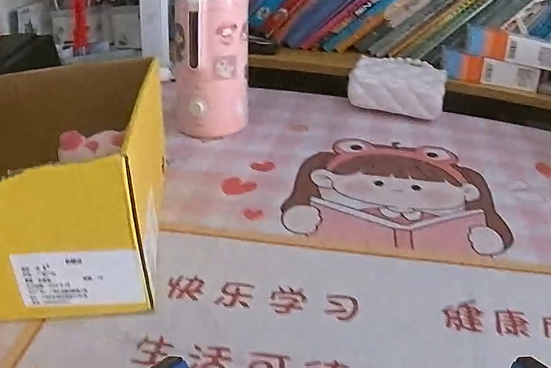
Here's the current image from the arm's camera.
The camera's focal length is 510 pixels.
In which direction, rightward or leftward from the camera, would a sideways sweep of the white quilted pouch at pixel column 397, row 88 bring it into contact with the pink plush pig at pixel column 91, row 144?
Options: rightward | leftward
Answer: leftward
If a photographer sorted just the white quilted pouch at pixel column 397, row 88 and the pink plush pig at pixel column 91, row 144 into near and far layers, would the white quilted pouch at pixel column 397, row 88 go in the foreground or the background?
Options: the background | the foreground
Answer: the background
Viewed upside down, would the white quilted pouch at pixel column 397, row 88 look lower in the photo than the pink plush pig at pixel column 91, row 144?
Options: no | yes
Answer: yes
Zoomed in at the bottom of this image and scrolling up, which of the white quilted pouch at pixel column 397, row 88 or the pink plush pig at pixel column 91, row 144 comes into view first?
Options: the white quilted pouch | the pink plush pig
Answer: the pink plush pig
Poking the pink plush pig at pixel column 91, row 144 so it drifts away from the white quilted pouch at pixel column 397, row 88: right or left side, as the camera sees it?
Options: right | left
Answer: right
